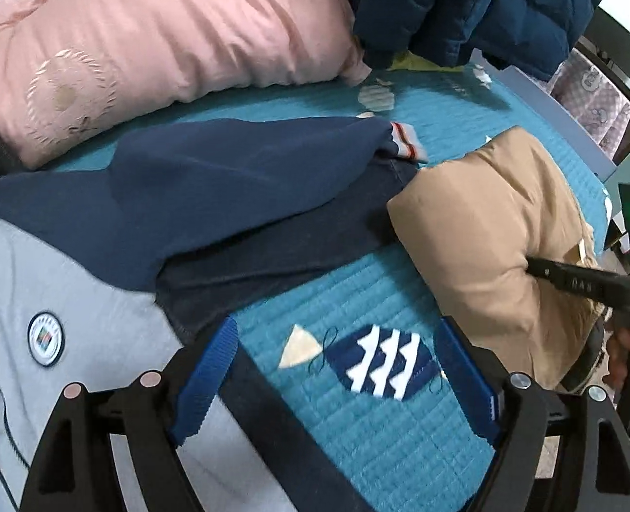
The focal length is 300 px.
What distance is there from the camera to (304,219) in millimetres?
275

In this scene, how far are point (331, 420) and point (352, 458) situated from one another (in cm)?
3.5

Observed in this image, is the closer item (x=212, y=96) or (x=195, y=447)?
(x=195, y=447)

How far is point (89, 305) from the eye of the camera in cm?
19.1

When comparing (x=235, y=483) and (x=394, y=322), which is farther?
(x=394, y=322)

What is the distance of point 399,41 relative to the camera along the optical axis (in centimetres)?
28.3

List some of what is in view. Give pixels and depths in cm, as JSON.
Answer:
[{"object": "teal quilt", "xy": [384, 438], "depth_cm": 19.7}, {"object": "pink pillow", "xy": [140, 23], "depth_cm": 19.5}]

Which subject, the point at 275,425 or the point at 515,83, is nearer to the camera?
the point at 275,425

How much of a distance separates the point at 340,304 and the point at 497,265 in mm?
133

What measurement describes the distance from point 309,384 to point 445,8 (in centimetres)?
40.8

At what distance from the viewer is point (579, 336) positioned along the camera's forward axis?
0.607 ft

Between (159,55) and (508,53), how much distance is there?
1.864 feet

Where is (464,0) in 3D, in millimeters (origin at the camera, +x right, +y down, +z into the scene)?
(163, -287, 214)

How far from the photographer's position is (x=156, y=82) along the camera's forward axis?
9.99 inches

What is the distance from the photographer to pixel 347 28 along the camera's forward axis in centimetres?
31.3

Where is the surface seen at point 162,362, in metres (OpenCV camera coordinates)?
(-0.107, 0.075, 0.182)

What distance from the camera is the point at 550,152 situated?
0.509 meters

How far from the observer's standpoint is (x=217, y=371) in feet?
0.313
